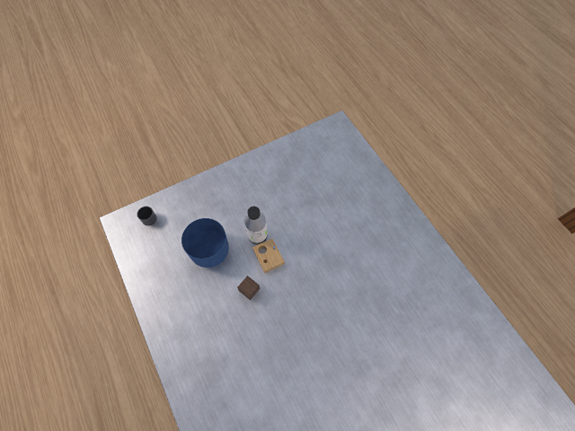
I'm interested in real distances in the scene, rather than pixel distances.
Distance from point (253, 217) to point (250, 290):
18.1 cm
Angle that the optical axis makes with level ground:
64 deg
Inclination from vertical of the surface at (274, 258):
90 deg
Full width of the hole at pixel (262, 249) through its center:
2.3 cm
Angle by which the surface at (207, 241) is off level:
0 deg
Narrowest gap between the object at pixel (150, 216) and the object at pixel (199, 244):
11.8 cm
